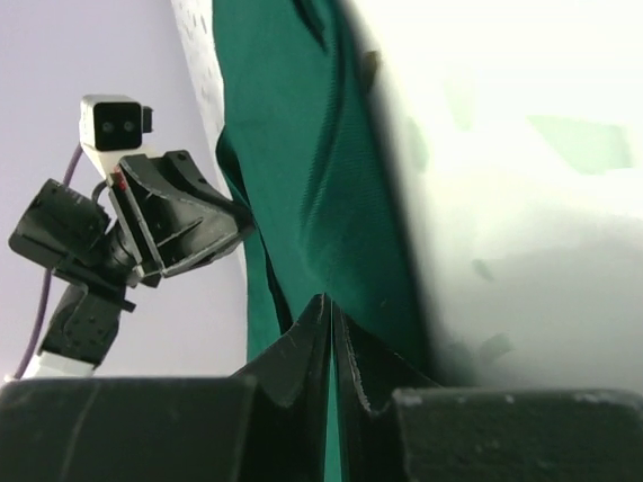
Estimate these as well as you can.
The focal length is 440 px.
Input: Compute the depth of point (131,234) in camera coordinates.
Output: 0.353 m
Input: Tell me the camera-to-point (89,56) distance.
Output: 0.591 m
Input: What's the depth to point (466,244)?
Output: 0.083 m
